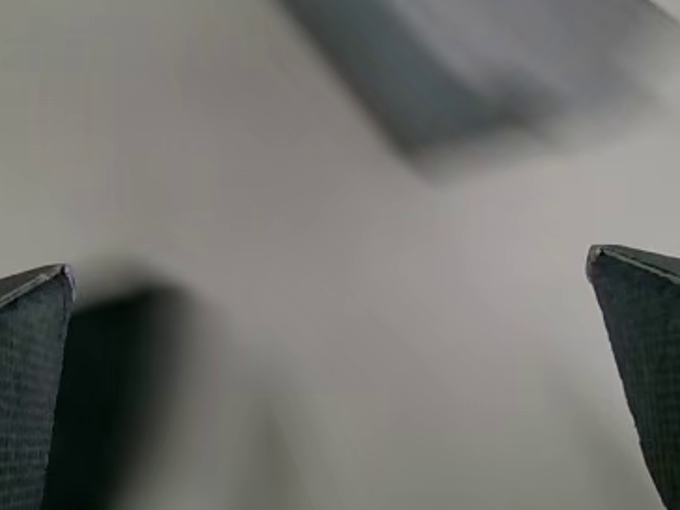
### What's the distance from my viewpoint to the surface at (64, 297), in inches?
3.7

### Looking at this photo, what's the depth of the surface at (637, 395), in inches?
3.7

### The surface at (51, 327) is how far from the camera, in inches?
3.5

